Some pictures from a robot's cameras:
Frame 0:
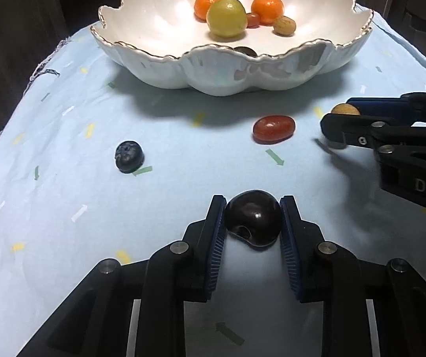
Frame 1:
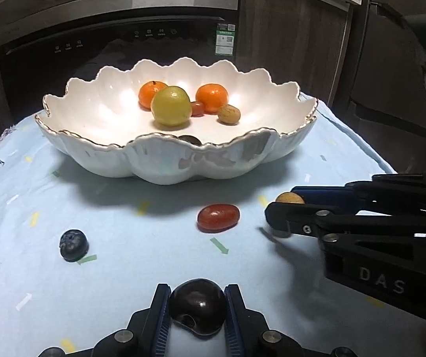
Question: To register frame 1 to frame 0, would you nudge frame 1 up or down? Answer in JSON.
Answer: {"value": "up"}

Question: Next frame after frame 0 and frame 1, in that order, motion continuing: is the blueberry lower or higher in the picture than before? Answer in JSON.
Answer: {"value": "lower"}

